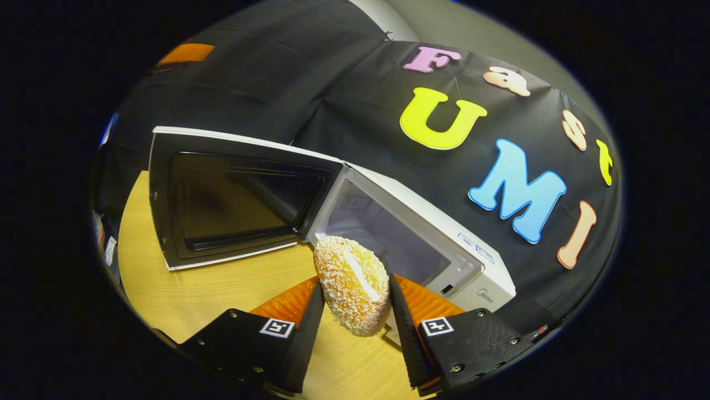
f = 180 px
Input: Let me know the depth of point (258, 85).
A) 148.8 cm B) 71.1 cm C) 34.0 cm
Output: B)
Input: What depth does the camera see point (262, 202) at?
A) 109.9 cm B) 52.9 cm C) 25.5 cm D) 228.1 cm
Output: C)
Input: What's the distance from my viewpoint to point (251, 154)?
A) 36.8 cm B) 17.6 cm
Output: B)
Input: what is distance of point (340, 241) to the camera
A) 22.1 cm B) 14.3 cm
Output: B)
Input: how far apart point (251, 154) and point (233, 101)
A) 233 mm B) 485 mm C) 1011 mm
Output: C)
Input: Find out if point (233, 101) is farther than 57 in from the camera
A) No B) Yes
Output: A)
